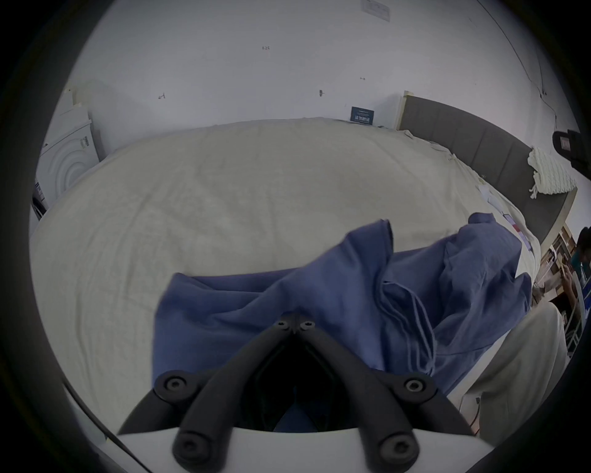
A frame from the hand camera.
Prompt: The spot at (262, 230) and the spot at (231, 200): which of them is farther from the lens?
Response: the spot at (231, 200)

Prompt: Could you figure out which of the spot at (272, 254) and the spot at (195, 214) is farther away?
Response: the spot at (195, 214)

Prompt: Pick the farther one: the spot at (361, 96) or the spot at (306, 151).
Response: the spot at (361, 96)

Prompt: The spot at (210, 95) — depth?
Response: roughly 70.9 centimeters

